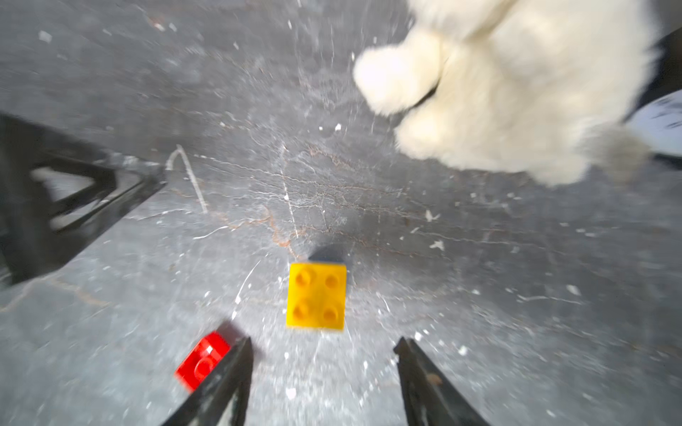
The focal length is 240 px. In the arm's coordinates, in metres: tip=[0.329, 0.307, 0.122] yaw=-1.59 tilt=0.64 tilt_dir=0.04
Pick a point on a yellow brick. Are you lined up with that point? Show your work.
Yellow brick: at (317, 297)
Spot straight below the gripper: (332, 326)
Gap right in the image ≈ -0.008 m
Gap up in the image ≈ 0.014 m
Image right, in the arm's axes = (cos(yaw), sin(yaw)) = (cos(-1.59), sin(-1.59)) = (-0.019, -1.000)
Image up, in the arm's axes = (-sin(yaw), cos(yaw)) = (1.000, -0.019)
Move = gap right × image right + gap up × image up = -0.008 × (-0.019, -1.000) + 0.014 × (1.000, -0.019) = (0.014, 0.008) m
New position = tip + move = (0.329, 0.307) + (0.014, 0.008) = (0.343, 0.315) m
Distance to move = √(0.014² + 0.008²) = 0.016 m
Lined up (within 0.02 m)? 0.016 < 0.02, so yes
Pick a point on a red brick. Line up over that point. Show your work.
Red brick: at (201, 360)
Spot straight below the gripper: (332, 326)
Gap right in the image ≈ -0.102 m
Gap up in the image ≈ -0.039 m
Image right, in the arm's axes = (cos(yaw), sin(yaw)) = (cos(-1.59), sin(-1.59)) = (-0.019, -1.000)
Image up, in the arm's axes = (-sin(yaw), cos(yaw)) = (1.000, -0.019)
Move = gap right × image right + gap up × image up = -0.102 × (-0.019, -1.000) + (-0.039) × (1.000, -0.019) = (-0.037, 0.103) m
New position = tip + move = (0.329, 0.307) + (-0.037, 0.103) = (0.292, 0.410) m
Distance to move = √((-0.037)² + 0.103²) = 0.109 m
Lined up before moving (within 0.02 m)? 0.109 ≥ 0.02, so no
